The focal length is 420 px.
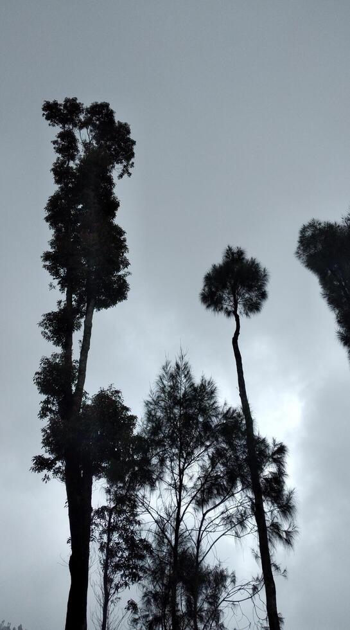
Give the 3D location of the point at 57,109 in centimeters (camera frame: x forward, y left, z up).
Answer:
(2177, 609, 1064)

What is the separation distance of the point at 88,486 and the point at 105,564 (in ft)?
19.9

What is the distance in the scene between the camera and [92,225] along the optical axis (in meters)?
16.9

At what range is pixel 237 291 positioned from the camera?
1747 centimetres

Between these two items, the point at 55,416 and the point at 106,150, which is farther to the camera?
the point at 106,150

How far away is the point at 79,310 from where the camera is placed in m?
17.1

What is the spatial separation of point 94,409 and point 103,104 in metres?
17.4

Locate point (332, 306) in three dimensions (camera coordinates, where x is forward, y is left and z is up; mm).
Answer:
(18750, -7026, 387)

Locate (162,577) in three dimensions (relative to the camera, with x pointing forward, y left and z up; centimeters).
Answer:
(1365, 42, -853)

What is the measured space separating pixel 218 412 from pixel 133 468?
138 inches

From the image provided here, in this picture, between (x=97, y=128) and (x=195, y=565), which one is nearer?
(x=195, y=565)

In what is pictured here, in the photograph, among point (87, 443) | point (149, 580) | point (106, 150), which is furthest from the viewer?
point (106, 150)

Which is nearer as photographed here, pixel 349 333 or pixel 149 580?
pixel 149 580

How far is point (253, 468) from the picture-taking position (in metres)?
12.5

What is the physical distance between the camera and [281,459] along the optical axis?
13.2 m

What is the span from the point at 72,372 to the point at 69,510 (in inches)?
164

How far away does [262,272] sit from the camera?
687 inches

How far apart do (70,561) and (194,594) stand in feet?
13.8

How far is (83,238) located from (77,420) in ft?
23.7

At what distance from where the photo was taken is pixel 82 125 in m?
21.8

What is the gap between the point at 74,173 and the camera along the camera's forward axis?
18.7 meters

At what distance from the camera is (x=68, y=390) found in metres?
13.3

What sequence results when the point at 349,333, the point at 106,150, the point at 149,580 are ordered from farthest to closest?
the point at 106,150
the point at 349,333
the point at 149,580
